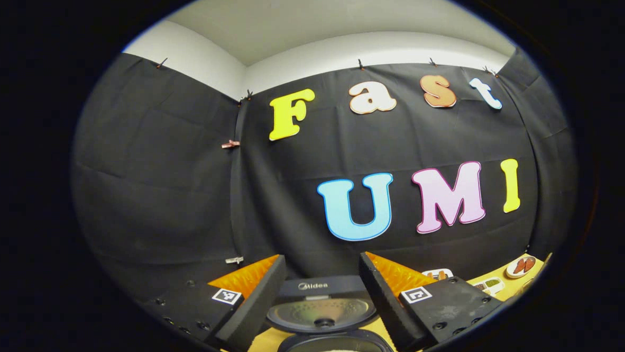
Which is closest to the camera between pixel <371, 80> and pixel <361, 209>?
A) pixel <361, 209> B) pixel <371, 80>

A)

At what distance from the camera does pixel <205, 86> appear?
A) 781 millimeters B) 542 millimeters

A)

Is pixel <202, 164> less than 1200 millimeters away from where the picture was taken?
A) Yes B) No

A)

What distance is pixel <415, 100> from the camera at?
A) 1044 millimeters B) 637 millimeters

B)

